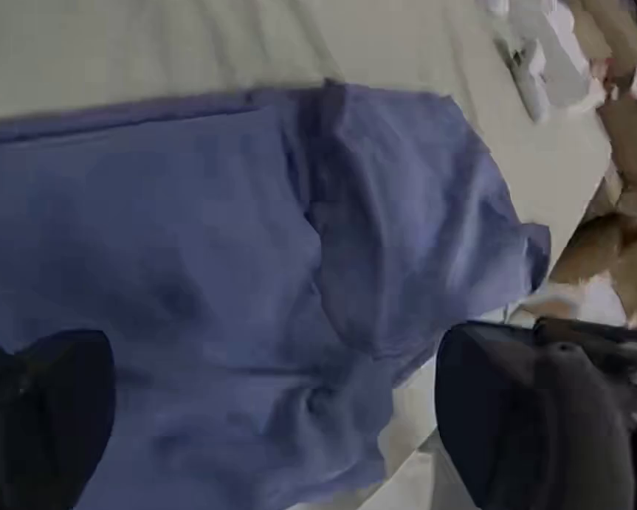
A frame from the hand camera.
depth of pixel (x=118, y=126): 16 centimetres
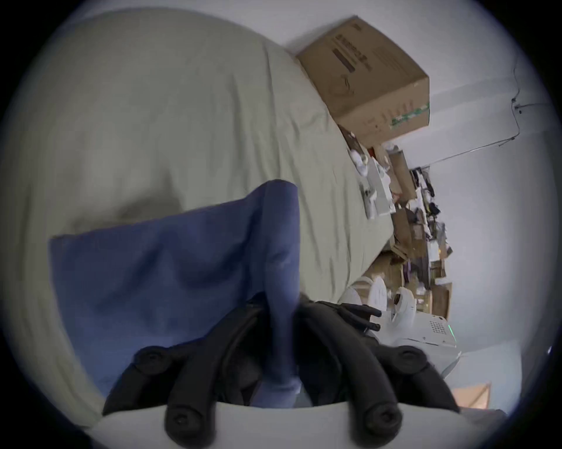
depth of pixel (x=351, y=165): 58 centimetres
